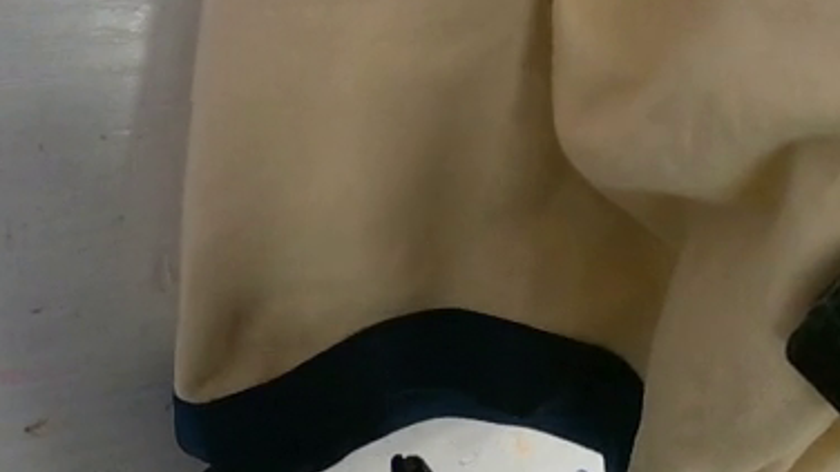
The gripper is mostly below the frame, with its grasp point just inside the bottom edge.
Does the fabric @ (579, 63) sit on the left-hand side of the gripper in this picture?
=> no
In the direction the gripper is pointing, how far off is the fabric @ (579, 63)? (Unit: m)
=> 0.016 meters
